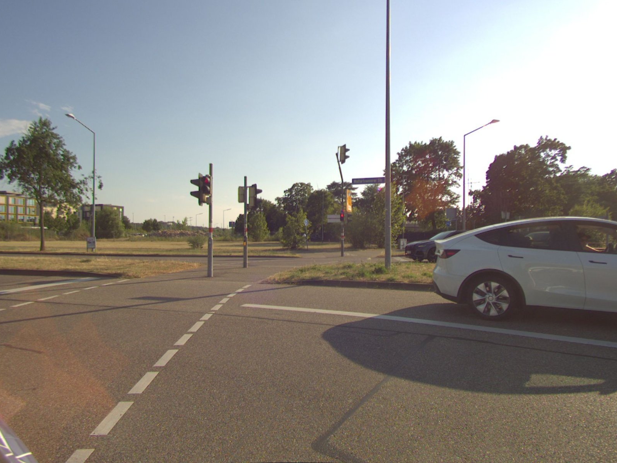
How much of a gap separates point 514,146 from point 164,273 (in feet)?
213

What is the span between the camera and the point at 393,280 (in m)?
9.67

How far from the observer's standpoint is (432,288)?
6.48 m

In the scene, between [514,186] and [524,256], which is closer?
[524,256]

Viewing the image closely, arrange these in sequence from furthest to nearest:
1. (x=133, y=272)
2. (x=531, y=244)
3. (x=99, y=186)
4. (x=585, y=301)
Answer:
(x=99, y=186)
(x=133, y=272)
(x=531, y=244)
(x=585, y=301)

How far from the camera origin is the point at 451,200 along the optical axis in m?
75.9

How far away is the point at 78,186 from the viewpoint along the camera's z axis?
31.3 metres

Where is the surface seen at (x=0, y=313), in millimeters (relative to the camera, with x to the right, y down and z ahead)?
(-5520, 1418, 6732)

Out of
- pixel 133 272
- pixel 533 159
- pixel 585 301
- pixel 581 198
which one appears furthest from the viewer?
pixel 581 198

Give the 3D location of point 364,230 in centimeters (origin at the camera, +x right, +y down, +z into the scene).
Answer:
(526, -6, 3595)

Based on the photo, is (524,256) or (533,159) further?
(533,159)

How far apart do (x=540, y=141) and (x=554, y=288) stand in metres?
63.0

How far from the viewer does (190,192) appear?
1210 cm

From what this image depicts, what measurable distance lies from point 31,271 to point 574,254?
581 inches

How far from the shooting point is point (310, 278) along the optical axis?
10.5 m

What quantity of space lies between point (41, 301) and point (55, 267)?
7072mm

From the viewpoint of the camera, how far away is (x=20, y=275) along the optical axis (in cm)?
1257

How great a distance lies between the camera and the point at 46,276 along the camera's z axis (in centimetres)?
1218

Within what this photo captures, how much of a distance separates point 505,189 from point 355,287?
2326 inches

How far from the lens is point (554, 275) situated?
575 cm

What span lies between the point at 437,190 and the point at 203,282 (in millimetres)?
70605

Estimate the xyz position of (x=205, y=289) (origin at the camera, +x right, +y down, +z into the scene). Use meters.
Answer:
(-2.54, 1.39, 9.44)

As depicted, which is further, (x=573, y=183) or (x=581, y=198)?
(x=581, y=198)
